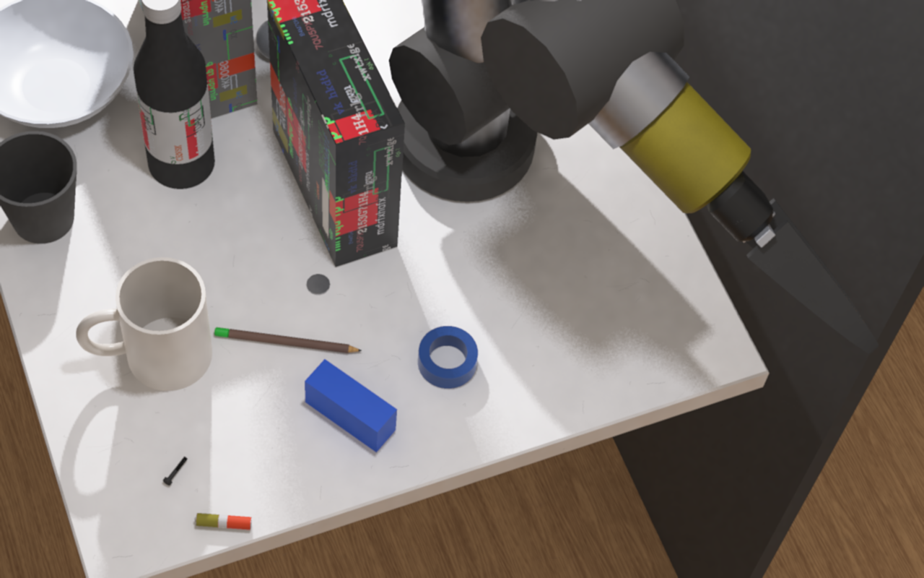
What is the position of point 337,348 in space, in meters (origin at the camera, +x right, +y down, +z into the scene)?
(-0.105, 0.050, 1.530)

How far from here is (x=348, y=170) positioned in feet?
4.777

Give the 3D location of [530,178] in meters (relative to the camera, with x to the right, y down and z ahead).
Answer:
(0.062, -0.100, 1.639)

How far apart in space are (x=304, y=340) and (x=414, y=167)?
19.1 cm

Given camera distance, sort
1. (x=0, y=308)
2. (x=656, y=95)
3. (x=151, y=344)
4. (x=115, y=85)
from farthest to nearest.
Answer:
(x=0, y=308) > (x=115, y=85) > (x=151, y=344) > (x=656, y=95)

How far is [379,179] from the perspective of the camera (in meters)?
1.487

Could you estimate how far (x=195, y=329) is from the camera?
1446mm

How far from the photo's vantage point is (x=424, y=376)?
1.525 meters

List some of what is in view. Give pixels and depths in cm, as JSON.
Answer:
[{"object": "box", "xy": [336, 126], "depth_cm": 142.7}, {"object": "mug", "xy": [158, 308], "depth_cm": 152.1}]

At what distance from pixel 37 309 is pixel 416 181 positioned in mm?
350

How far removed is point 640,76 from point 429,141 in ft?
1.272

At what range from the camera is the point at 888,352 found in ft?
8.096

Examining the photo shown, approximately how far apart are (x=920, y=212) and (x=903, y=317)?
0.142 meters

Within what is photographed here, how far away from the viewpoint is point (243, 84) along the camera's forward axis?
1.627 metres

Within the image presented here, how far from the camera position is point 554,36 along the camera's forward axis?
4.014ft

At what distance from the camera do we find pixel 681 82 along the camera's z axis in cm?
126.7

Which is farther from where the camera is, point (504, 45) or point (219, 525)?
point (219, 525)

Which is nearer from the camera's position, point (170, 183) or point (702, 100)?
point (702, 100)
